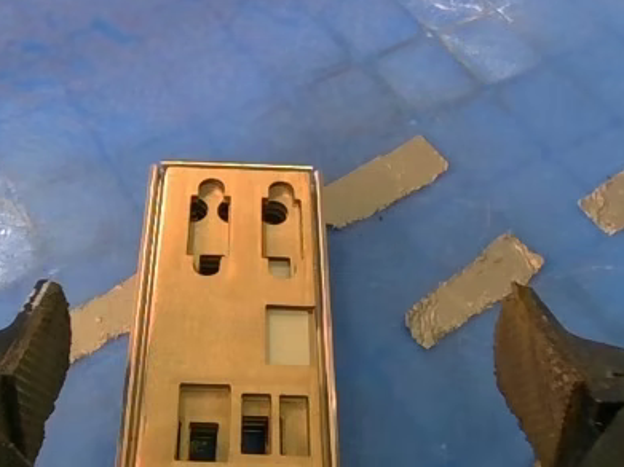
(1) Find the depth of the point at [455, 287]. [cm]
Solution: 19.0 cm or so.
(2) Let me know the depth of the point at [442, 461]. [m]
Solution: The point at [442, 461] sits about 0.161 m away.
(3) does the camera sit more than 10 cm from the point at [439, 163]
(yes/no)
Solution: yes
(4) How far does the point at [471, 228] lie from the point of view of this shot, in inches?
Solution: It's 8.0 in away.
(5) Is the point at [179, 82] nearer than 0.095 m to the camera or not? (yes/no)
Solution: no
